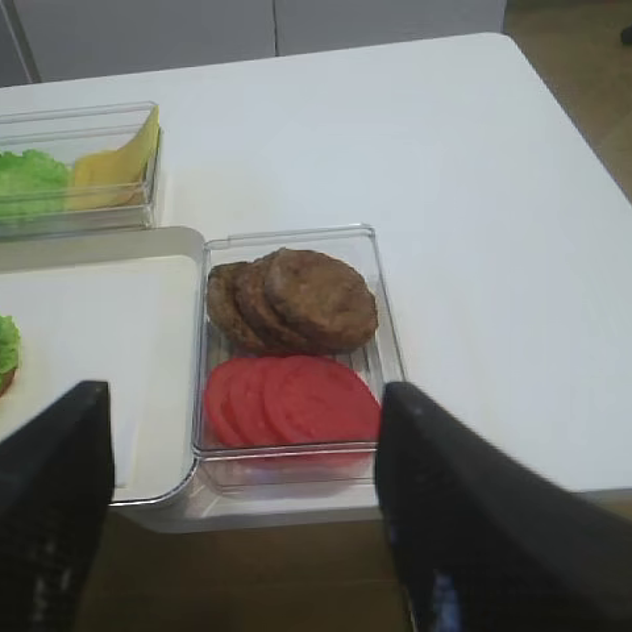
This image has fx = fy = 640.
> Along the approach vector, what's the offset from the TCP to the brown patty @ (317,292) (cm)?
32.2 cm.
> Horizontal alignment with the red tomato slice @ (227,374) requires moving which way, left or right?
Left.
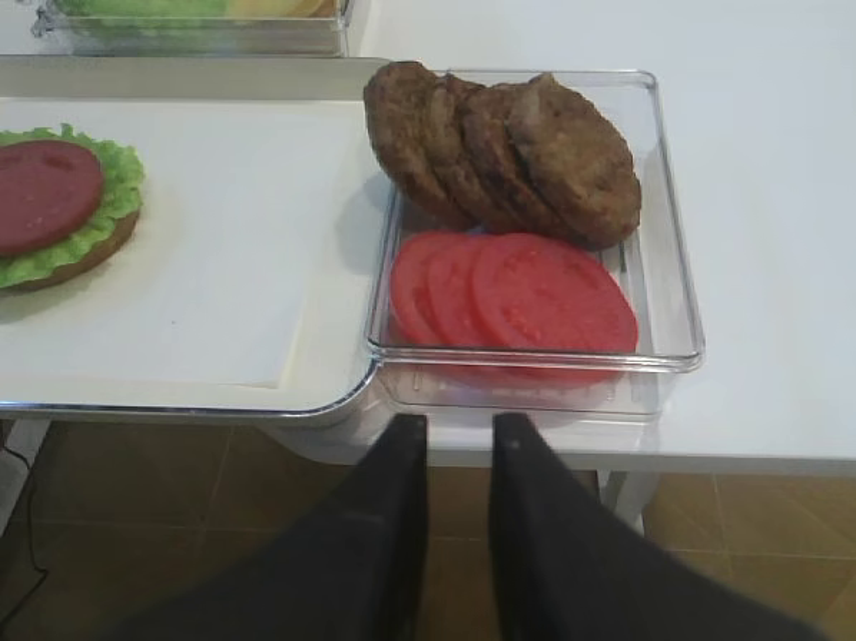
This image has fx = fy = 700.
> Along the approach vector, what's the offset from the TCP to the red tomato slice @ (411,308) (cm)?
17.8 cm.
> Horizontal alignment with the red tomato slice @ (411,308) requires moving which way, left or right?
Left.
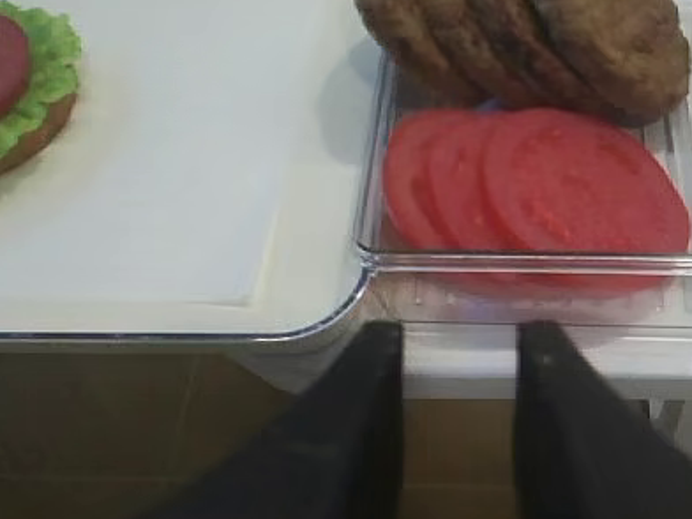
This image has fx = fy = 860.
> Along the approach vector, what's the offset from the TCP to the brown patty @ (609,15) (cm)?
24.6 cm.
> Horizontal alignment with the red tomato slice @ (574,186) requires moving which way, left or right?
Right.
